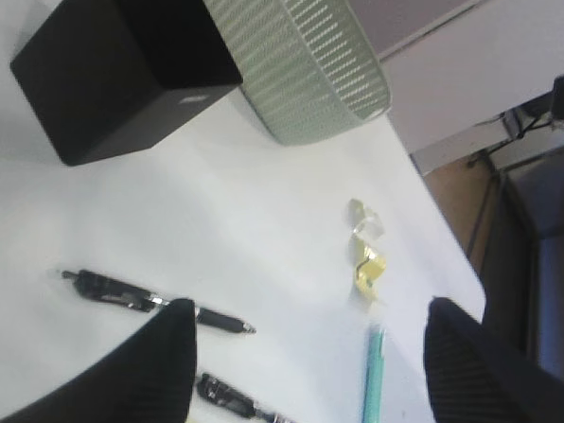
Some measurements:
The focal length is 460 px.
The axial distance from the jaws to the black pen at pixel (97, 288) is 0.135 meters.
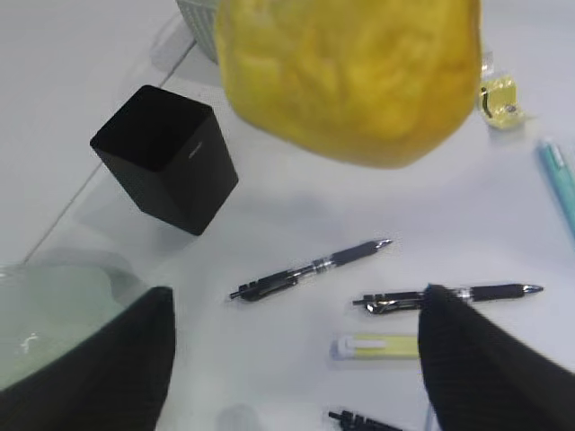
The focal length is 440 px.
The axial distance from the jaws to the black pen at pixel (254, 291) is 0.216 meters.
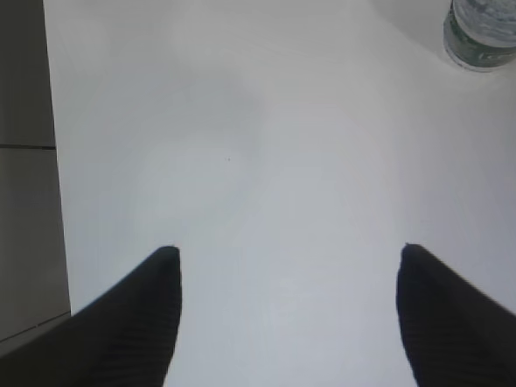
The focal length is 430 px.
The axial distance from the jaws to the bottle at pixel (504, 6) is 0.137 meters.
